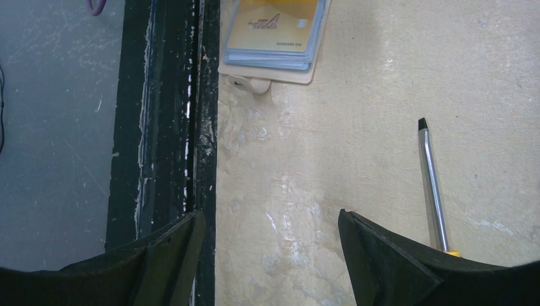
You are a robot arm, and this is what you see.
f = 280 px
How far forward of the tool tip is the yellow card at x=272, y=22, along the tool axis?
19.4 cm
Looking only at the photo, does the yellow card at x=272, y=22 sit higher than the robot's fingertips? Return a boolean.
true
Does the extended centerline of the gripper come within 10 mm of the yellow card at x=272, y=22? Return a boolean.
false
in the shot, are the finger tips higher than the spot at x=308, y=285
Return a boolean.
true
